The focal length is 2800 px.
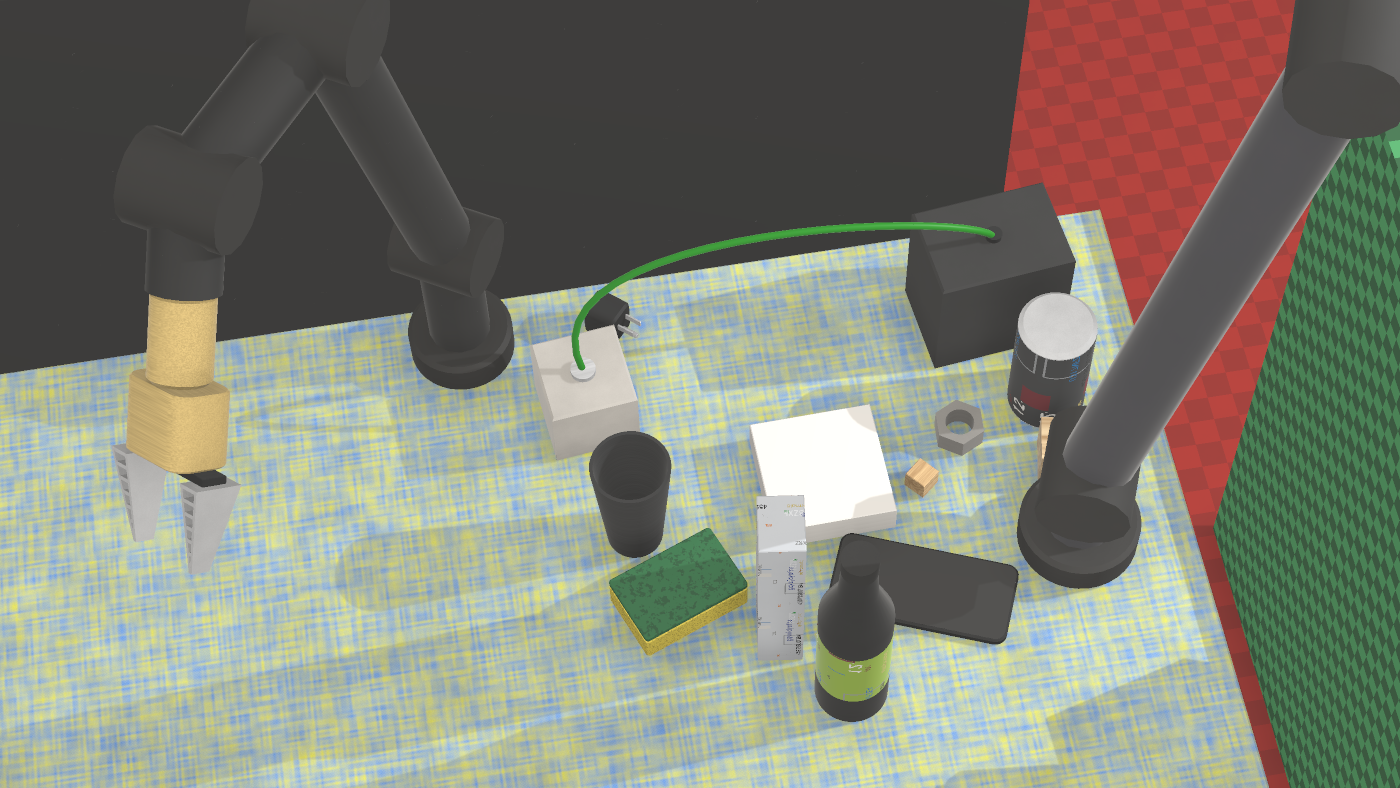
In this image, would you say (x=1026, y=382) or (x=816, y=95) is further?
(x=816, y=95)

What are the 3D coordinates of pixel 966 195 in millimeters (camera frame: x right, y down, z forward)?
(287, -214, 3016)

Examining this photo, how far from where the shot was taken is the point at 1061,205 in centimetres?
337.9

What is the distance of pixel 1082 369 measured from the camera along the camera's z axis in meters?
2.338

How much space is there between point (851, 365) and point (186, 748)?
0.655m

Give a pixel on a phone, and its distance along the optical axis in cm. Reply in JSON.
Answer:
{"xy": [943, 589], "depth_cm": 232.6}

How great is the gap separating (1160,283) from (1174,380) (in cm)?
8.5

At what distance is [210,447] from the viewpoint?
6.258 feet

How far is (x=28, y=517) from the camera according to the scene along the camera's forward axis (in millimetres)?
2383

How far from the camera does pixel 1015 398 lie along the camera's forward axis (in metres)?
2.396

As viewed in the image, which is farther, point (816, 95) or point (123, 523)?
point (816, 95)

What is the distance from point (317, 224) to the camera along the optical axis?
9.389 feet

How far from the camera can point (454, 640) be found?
2.318 meters

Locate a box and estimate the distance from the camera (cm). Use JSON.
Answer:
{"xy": [827, 470], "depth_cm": 235.9}

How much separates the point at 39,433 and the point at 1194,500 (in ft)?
4.452

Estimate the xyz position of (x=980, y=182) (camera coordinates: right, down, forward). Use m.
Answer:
(0.300, -0.226, 3.000)

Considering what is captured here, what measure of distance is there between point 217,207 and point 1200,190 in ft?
5.919

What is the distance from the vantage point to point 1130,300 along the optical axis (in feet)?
10.855
